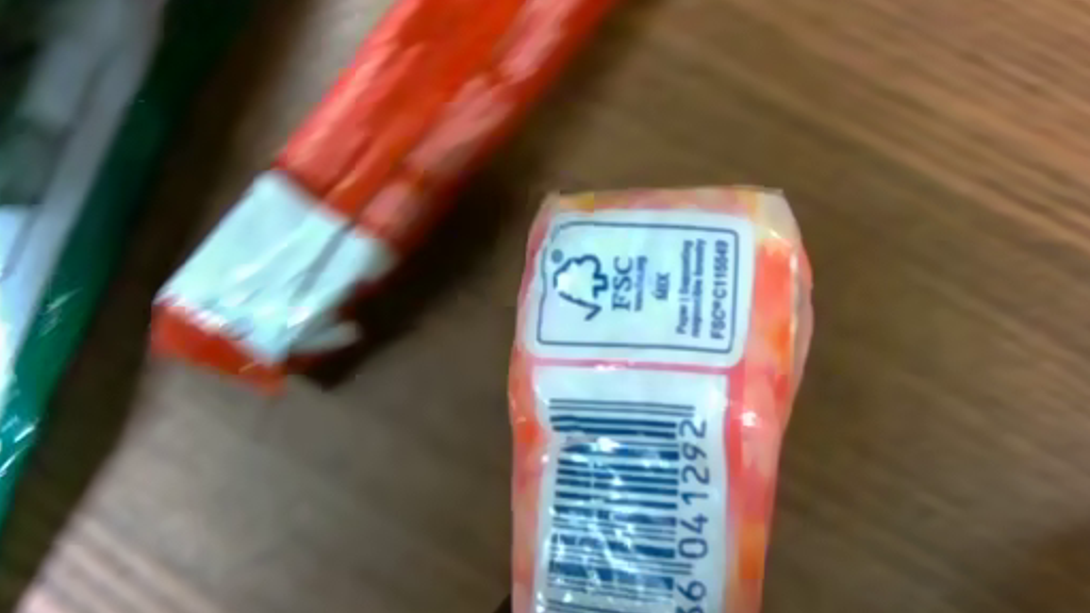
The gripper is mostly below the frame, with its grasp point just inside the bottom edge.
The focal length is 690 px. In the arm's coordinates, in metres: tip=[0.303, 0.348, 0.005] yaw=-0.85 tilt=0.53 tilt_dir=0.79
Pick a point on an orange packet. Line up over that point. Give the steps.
Orange packet: at (661, 456)
Spot straight below the gripper: (619, 600)
Offset right in the picture ≈ 0.005 m
Offset up in the picture ≈ 0.021 m
Picture right, in the arm's axes = (cos(yaw), sin(yaw)) = (cos(-0.85), sin(-0.85)) = (0.660, -0.751)
Picture up, in the arm's axes = (-sin(yaw), cos(yaw)) = (0.751, 0.660)
Move = offset right × picture right + offset up × picture up = 0.005 × (0.660, -0.751) + 0.021 × (0.751, 0.660) = (0.019, 0.010) m
New position = tip + move = (0.303, 0.348) + (0.019, 0.010) = (0.322, 0.358) m
Distance to move = √(0.019² + 0.010²) = 0.021 m
Lined up before the move (within 0.02 m)? 0.021 ≥ 0.02, so no
